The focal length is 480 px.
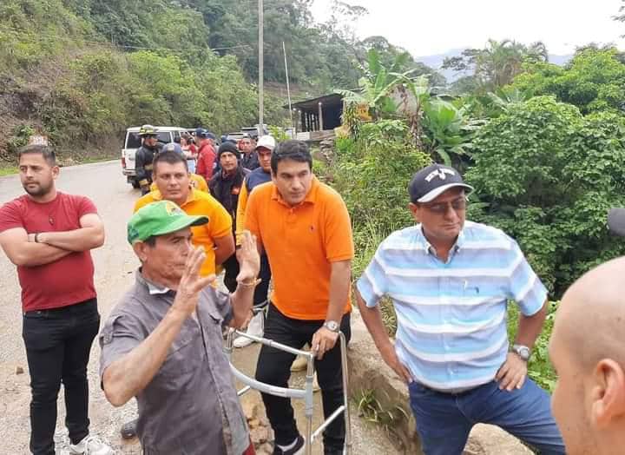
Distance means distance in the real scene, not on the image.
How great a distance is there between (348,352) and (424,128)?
7.60m

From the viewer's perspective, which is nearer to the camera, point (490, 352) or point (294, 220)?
point (490, 352)

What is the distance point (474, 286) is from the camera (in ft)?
7.16

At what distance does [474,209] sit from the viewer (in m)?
8.35

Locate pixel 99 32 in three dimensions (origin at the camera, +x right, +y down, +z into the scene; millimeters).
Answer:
(-16578, -15160, 37188)

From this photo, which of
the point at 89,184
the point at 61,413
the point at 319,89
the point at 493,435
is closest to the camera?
the point at 493,435

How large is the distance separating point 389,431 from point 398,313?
56.0 inches

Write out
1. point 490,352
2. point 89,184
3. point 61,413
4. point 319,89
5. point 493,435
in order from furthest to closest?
point 319,89
point 89,184
point 61,413
point 493,435
point 490,352

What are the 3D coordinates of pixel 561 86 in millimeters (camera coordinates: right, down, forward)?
(7308, -4145, 14047)

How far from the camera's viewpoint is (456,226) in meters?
2.22

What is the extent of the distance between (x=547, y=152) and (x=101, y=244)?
7.43m

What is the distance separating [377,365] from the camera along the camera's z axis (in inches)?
138

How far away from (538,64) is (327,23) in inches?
2624

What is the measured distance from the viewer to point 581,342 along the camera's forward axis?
82 centimetres

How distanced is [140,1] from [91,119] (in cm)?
2346

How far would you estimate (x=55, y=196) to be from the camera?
9.43 feet

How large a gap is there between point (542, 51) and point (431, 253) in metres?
33.7

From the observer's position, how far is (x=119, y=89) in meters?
29.5

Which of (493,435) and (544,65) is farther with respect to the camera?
(544,65)

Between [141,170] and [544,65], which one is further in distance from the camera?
[544,65]

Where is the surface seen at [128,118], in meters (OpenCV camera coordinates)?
(-11.97, -7.10, 31.17)

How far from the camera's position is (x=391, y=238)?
2418 millimetres

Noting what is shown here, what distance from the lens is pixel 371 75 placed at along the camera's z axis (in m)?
12.5
